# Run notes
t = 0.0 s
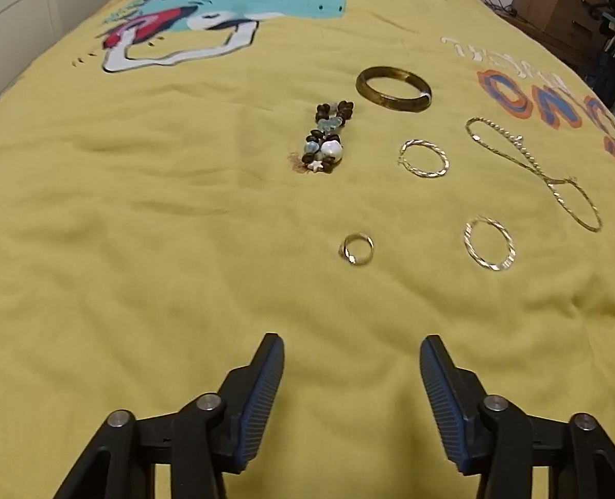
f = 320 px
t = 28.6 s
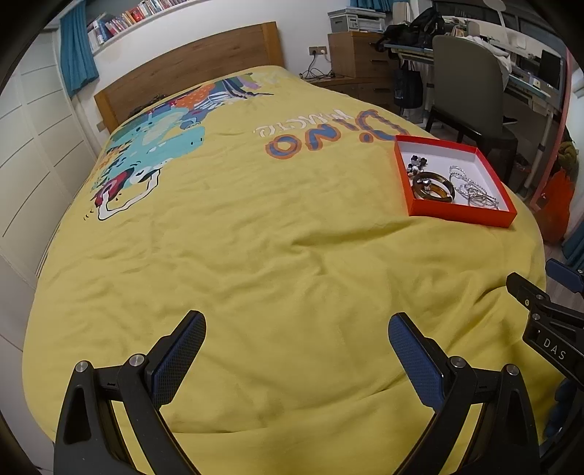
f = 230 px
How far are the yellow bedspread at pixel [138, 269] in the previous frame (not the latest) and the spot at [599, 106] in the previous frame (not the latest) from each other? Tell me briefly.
That's roughly 767 millimetres.

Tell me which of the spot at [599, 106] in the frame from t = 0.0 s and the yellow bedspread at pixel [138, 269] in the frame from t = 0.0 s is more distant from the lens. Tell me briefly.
The spot at [599, 106] in the frame from t = 0.0 s is further.

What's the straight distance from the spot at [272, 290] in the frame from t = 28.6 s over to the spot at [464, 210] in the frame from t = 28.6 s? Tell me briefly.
Roughly 295 millimetres.

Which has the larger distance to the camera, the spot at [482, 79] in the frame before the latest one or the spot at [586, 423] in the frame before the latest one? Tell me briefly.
The spot at [482, 79] in the frame before the latest one is farther.

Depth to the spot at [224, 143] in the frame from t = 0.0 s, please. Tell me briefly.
I'd say 229 millimetres.

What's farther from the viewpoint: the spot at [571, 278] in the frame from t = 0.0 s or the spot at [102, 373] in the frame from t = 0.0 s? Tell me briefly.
I think the spot at [571, 278] in the frame from t = 0.0 s.

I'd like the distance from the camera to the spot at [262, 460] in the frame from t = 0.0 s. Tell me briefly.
Maybe 128 millimetres.

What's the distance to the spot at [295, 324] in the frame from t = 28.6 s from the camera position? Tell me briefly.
It's roughly 223 millimetres from the lens.

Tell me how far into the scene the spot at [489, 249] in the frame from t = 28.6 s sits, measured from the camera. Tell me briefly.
It's roughly 238 millimetres from the lens.

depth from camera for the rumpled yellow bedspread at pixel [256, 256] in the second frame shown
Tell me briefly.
289 millimetres, roughly.

